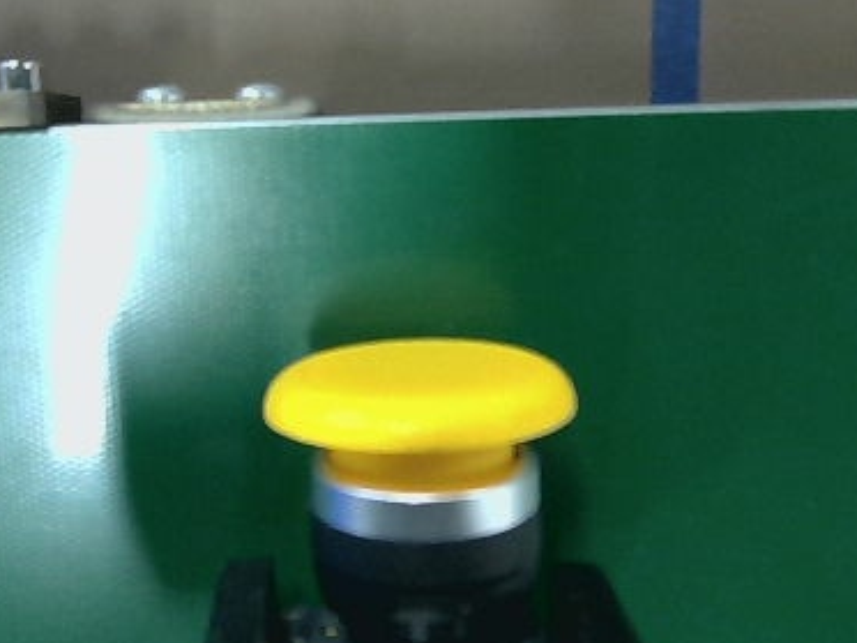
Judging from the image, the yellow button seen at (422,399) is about 4 centimetres long.
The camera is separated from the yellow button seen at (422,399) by 13 centimetres.
